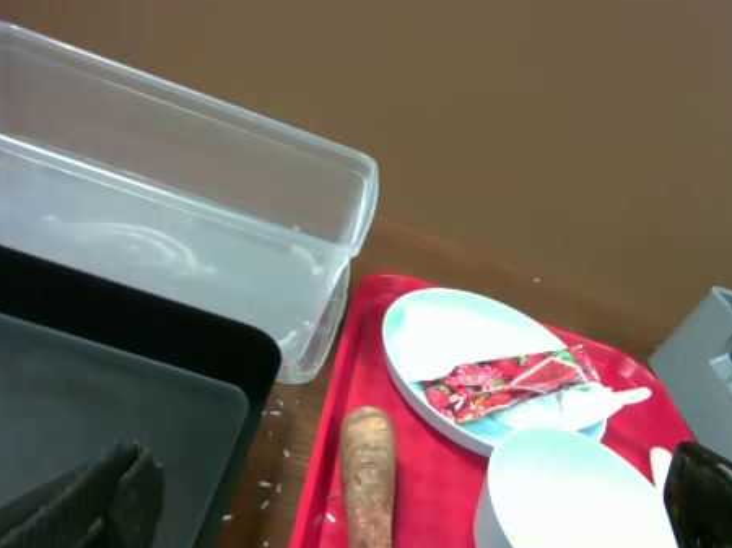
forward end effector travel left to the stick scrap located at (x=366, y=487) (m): 0.122
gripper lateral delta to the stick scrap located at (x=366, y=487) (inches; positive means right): -0.9
